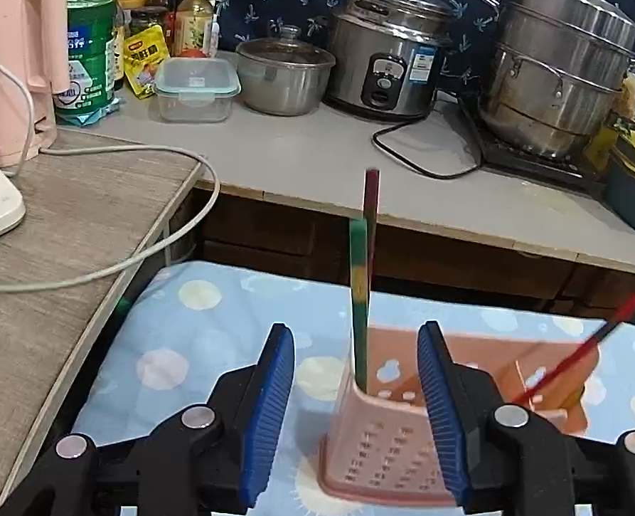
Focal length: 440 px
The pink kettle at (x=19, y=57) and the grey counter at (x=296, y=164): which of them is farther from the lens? grey counter
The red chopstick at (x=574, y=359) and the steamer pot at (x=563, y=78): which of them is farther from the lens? steamer pot
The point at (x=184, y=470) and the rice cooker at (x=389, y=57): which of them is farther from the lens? rice cooker at (x=389, y=57)
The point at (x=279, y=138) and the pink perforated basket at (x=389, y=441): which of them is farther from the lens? point at (x=279, y=138)
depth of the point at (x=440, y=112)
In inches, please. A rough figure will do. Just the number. 37
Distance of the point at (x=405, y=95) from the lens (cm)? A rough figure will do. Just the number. 78
